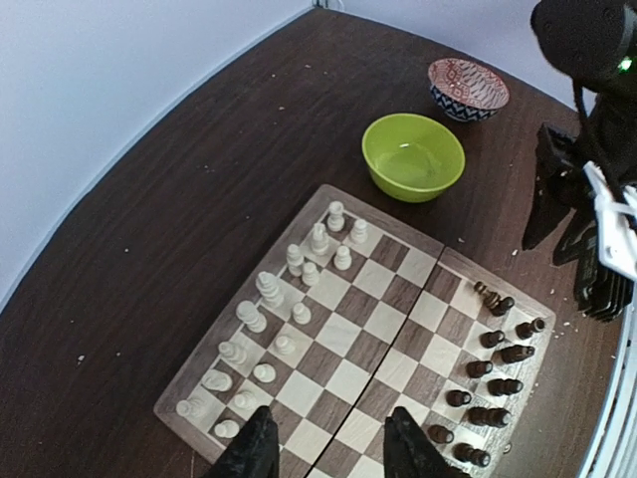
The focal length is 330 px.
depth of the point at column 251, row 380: 27 centimeters
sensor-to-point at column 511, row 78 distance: 49 centimeters
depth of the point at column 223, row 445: 24 centimeters
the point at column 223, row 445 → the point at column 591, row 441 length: 38 centimeters
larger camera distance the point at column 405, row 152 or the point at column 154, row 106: The point at column 154, row 106
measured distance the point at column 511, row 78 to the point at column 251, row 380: 62 centimeters
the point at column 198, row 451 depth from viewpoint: 24 centimeters
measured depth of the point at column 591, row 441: 24 centimeters
